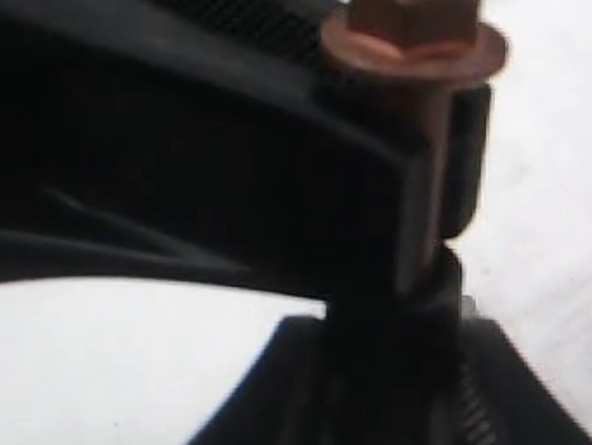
camera to the sleeve at pixel (389, 431) distance pls
Reply in plain English.
The z-distance from the camera to the sleeve at pixel (389, 431) is 11.1 cm.

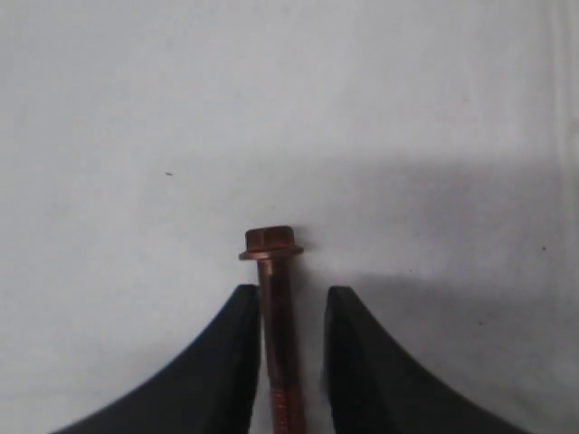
camera to the point at (5, 30) distance pls
Reply in plain English.
The z-distance from the camera to the point at (5, 30) is 18.2 cm.

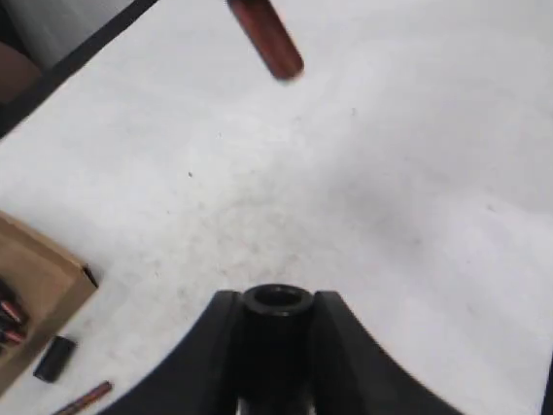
camera to the black sleeve at pixel (272, 373) distance pls
Reply in plain English.
The z-distance from the camera to the black sleeve at pixel (272, 373) is 11.0 cm.

